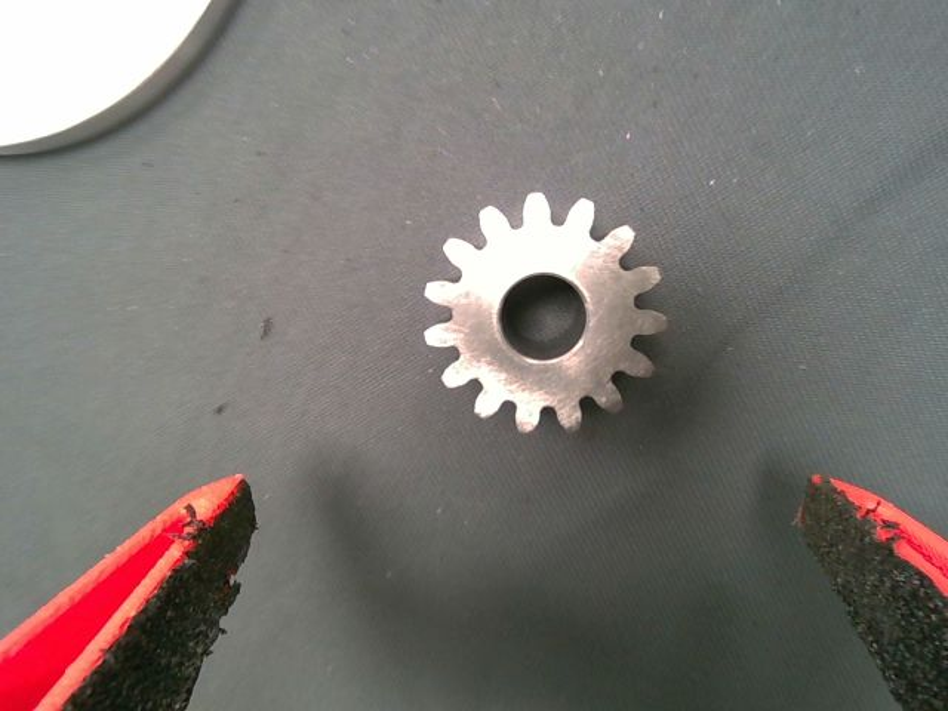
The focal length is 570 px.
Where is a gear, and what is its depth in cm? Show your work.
Location: (544, 248)
Edges: (545, 199), (545, 406)
Apparent span = 406 - 199 = 207 px
Real span ≈ 3.5 cm
Depth = focal length · real span / apparent span = 570 · 3.5 / 207 = 9.6 cm
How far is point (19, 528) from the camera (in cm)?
14.3
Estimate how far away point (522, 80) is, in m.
0.11
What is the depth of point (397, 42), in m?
0.12
